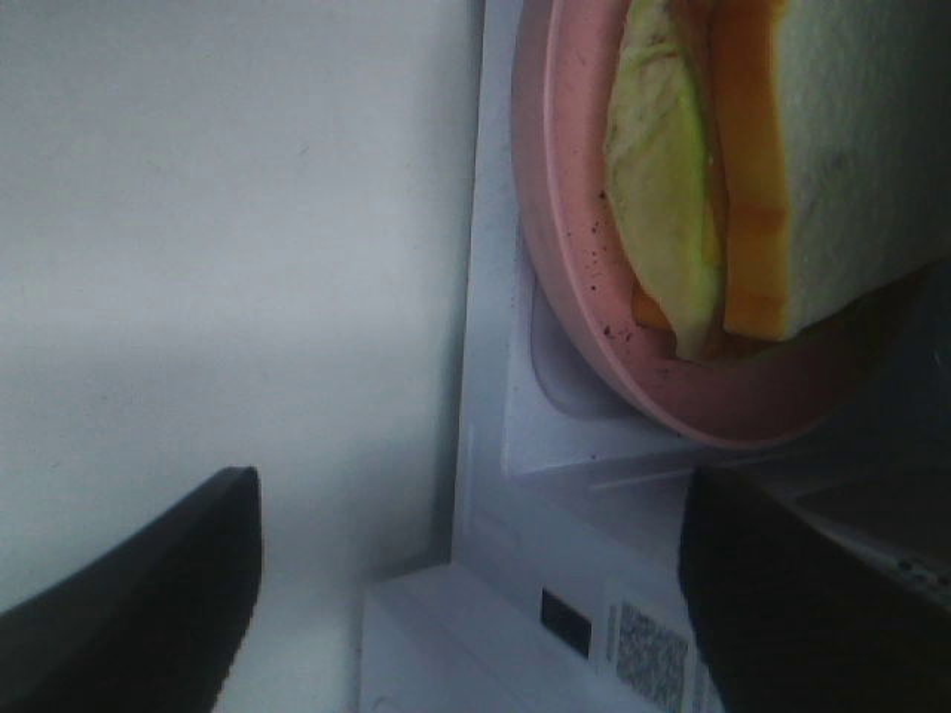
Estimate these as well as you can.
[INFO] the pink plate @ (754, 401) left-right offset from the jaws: 104 mm right
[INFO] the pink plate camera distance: 271 mm
